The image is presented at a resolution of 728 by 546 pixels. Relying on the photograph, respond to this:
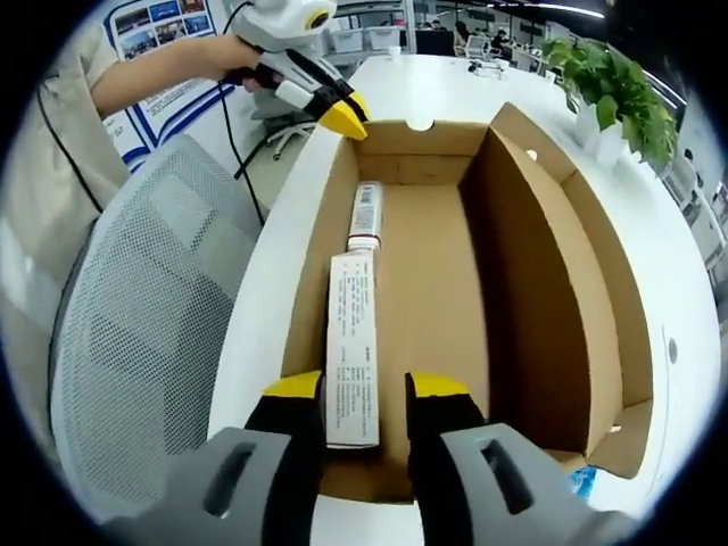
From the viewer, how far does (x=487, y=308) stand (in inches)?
7.34

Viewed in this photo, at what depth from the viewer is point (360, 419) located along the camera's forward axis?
10.3 centimetres

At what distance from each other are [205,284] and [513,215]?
1.050 ft

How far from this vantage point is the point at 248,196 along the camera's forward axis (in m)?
0.276

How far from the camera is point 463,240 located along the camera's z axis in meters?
0.226

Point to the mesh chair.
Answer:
[137,331]

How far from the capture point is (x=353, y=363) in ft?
0.392

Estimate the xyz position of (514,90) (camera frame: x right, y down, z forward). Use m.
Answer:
(0.528, -0.630, 0.541)

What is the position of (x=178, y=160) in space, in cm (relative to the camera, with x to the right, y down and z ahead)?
(-20.7, -12.0, 18.5)

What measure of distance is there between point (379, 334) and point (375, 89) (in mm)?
660

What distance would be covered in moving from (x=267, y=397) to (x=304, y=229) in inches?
8.25

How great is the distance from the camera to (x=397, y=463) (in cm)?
13.0

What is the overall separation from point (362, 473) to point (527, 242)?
0.210 meters

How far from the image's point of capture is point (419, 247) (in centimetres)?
22.8

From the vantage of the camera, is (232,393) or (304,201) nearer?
(232,393)

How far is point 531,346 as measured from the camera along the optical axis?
0.427ft

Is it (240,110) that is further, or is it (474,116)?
(240,110)

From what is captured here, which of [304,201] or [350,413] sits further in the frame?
[304,201]
